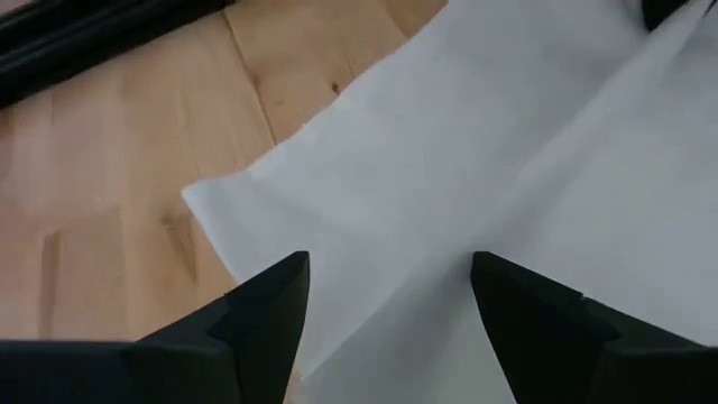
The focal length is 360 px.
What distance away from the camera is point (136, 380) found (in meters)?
0.034

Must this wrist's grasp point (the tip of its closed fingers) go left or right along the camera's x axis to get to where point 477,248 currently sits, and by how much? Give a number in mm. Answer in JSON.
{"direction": "right", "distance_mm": 31}

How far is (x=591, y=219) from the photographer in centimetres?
12.9

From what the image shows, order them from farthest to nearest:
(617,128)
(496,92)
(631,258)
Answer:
(496,92) → (617,128) → (631,258)

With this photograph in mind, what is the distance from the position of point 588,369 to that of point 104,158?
0.749 feet

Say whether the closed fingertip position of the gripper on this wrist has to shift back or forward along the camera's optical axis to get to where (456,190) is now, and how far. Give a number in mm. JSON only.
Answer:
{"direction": "forward", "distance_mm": 36}

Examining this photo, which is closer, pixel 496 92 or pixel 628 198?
pixel 628 198

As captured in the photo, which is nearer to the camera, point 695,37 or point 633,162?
point 633,162

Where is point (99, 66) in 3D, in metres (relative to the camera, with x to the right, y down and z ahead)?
(-0.173, -0.091, 0.236)

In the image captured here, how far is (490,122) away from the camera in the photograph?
0.157 m

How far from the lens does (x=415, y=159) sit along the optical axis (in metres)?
0.156

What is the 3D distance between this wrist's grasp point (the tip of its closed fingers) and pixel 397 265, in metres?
0.026

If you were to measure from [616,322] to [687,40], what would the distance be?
6.29 inches

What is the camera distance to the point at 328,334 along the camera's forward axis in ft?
0.422

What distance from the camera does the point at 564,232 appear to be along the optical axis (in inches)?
5.06

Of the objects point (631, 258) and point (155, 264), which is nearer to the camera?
point (631, 258)

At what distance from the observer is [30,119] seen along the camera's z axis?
0.735 ft

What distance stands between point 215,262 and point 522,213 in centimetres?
12.4

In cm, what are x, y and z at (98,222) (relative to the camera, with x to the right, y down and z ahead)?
(-12.8, 0.9, 17.5)

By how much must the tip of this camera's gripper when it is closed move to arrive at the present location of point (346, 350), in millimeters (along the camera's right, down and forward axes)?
(-16, 31, 15)

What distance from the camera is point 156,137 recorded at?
195 millimetres

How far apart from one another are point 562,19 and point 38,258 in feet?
0.907

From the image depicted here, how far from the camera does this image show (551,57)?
0.167 meters

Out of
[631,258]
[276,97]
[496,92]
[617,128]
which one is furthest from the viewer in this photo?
[276,97]

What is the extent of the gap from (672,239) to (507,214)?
0.172 feet

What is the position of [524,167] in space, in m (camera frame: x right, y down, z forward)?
(0.064, -0.015, 0.142)

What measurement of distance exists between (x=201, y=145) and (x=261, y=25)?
0.091 metres
